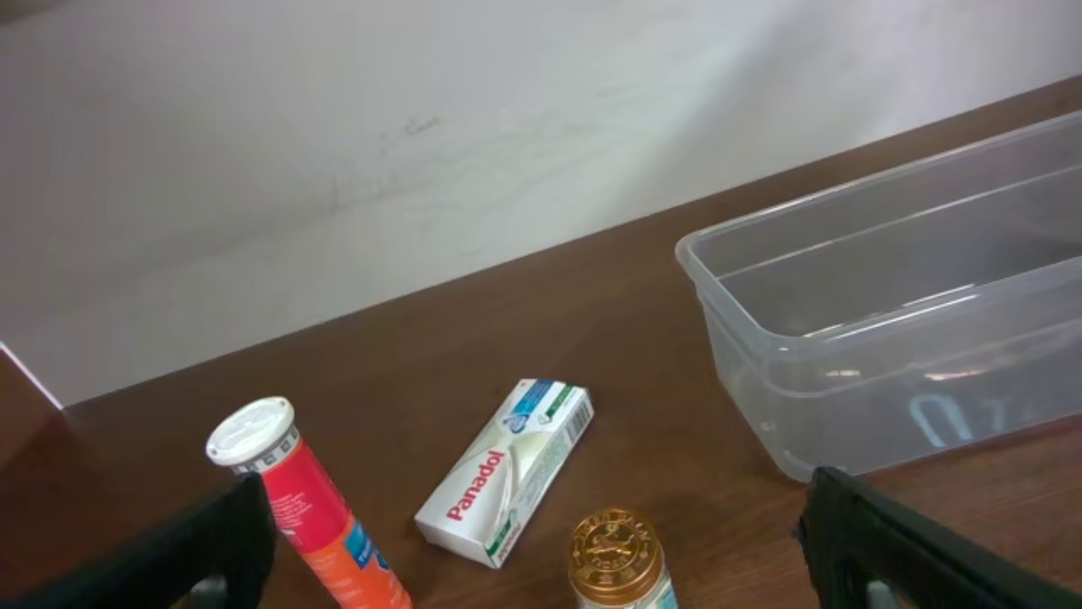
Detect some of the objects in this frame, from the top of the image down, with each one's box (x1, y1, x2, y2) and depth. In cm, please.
- clear plastic bin: [676, 113, 1082, 480]; 22.1 cm
- white Panadol box: [414, 379, 593, 568]; 29.3 cm
- red tube with white cap: [206, 398, 411, 609]; 19.5 cm
- small bottle with gold cap: [568, 508, 678, 609]; 21.0 cm

